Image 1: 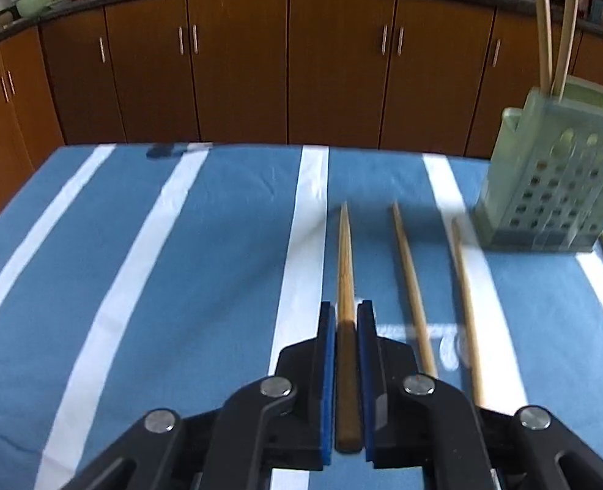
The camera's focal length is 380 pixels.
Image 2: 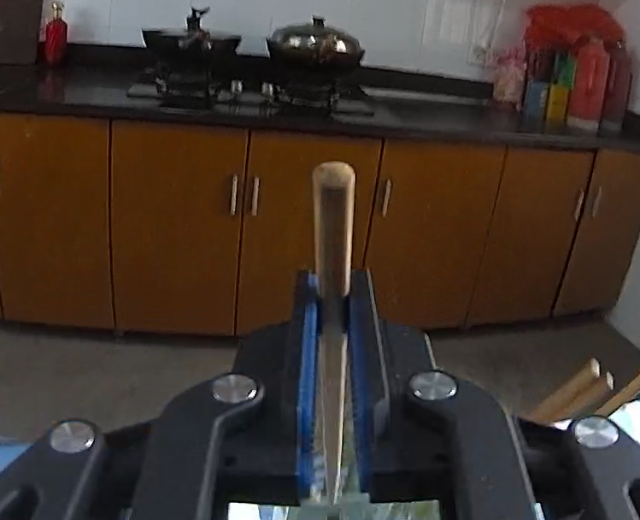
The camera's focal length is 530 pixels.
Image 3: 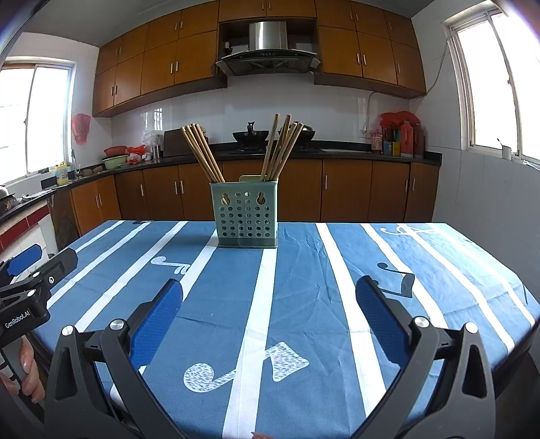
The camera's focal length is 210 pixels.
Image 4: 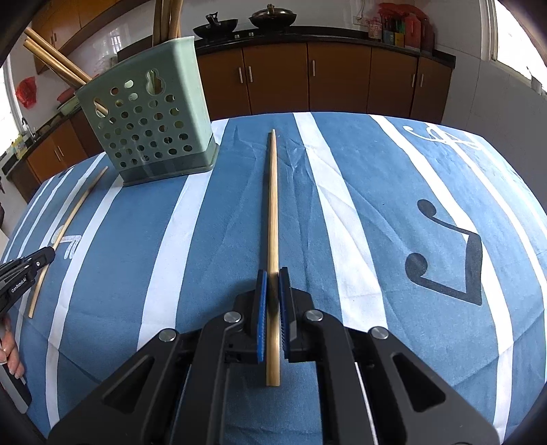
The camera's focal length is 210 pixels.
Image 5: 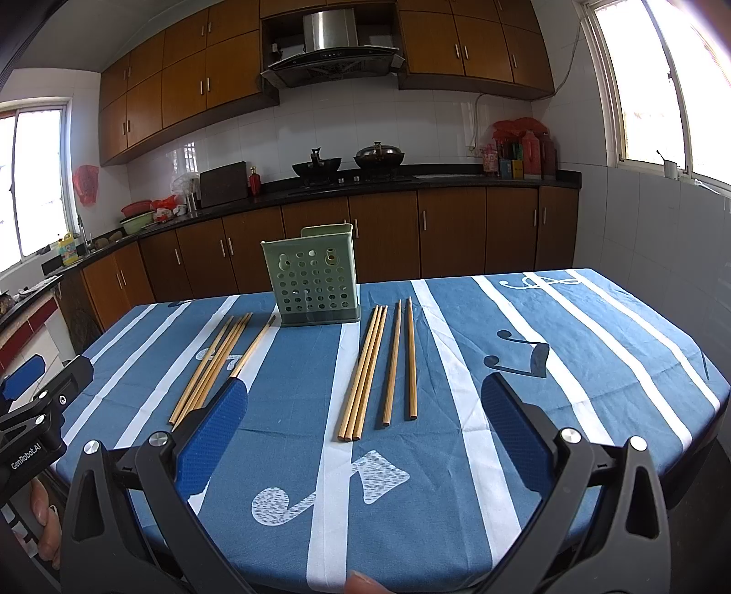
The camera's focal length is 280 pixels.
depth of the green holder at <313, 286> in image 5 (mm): 404
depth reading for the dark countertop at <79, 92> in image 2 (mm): 1278
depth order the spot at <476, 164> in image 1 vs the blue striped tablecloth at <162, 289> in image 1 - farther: spot at <476, 164> in image 1
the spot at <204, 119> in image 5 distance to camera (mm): 1474
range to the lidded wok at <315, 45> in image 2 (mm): 1423
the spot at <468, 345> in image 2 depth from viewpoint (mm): 1788
